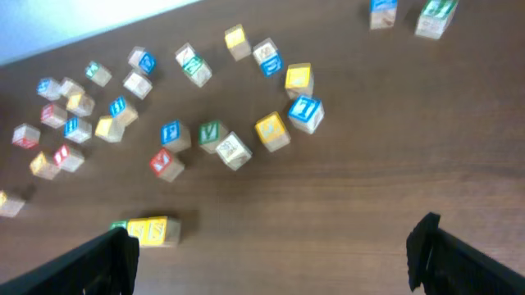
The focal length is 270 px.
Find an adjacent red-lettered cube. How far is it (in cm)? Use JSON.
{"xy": [166, 166], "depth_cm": 36.9}
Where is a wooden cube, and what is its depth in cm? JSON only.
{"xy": [271, 128], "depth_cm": 33.5}
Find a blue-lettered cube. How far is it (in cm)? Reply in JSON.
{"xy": [307, 111], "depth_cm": 32.7}
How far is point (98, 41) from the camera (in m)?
0.643
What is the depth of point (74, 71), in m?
0.625
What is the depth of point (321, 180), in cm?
31.7
